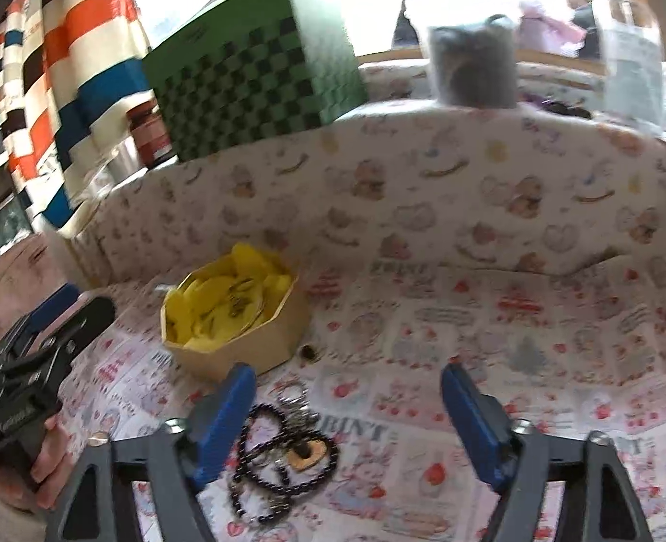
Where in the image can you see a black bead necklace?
(284, 464)

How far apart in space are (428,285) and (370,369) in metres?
0.10

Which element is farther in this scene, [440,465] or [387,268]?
[387,268]

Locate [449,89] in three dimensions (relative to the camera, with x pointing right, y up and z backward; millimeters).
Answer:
(90, 148, -191)

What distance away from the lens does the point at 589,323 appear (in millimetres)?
164

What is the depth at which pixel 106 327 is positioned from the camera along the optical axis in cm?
12.9

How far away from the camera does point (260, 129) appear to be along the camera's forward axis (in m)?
0.22

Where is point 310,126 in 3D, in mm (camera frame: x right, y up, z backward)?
(-18, 109, -203)

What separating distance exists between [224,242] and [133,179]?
196 millimetres

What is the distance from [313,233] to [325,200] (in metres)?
0.04

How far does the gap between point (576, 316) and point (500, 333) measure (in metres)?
0.07

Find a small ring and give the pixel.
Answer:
(308, 353)

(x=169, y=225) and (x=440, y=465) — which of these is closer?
(x=440, y=465)

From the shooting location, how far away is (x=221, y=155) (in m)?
0.27

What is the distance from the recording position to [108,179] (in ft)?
1.38

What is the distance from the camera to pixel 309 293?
275 millimetres

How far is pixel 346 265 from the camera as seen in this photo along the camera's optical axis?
29.9 centimetres

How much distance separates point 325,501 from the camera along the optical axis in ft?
0.40
